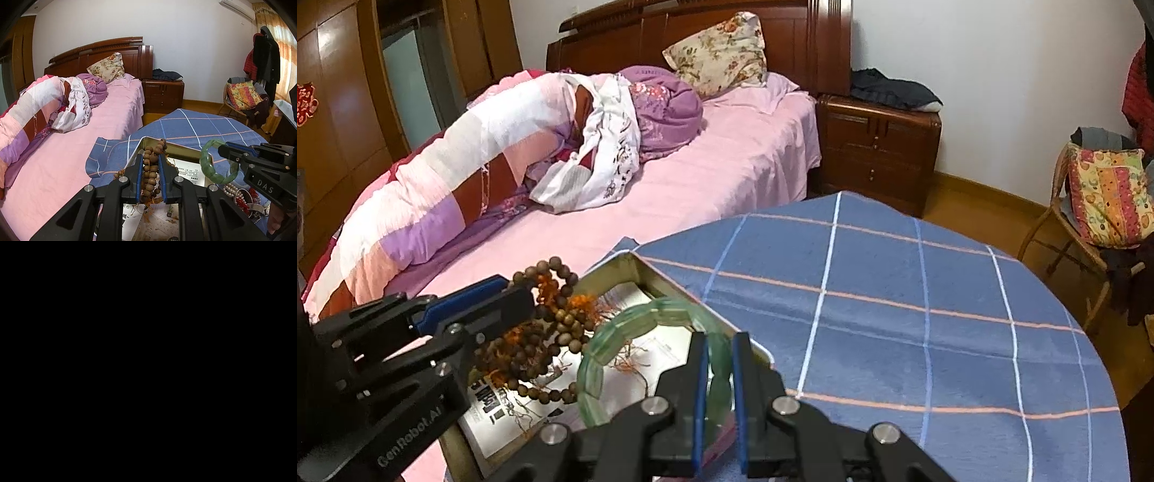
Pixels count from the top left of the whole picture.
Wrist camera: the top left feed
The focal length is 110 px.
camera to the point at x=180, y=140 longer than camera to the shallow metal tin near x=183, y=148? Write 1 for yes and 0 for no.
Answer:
1
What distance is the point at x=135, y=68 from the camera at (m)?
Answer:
Estimated at 1.339 metres.
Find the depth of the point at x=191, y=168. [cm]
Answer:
That's 21.6 centimetres.
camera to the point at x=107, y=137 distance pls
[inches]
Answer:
20.4 inches.
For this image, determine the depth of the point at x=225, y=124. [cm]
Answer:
35.0 centimetres.
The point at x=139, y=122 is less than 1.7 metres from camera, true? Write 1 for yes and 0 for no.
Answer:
1
